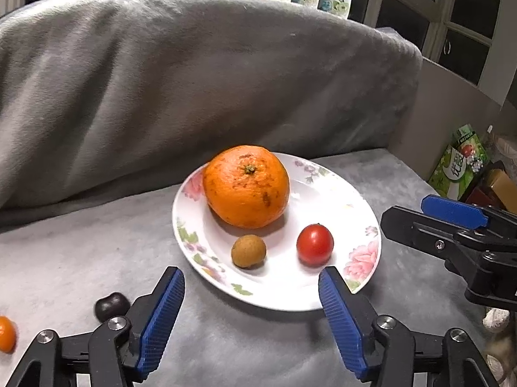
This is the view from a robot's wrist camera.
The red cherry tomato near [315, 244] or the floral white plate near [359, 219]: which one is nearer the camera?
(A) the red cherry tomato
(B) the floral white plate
(A)

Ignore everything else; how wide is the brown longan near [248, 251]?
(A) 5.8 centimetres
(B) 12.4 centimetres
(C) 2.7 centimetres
(C)

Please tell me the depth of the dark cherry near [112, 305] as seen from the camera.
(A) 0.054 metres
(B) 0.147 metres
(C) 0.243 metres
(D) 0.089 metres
(B)

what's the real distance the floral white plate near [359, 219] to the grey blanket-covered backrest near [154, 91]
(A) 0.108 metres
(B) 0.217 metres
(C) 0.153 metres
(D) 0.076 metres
(B)

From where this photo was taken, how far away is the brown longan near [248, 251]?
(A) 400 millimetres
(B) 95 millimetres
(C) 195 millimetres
(C)

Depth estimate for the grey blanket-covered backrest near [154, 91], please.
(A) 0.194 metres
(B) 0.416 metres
(A)

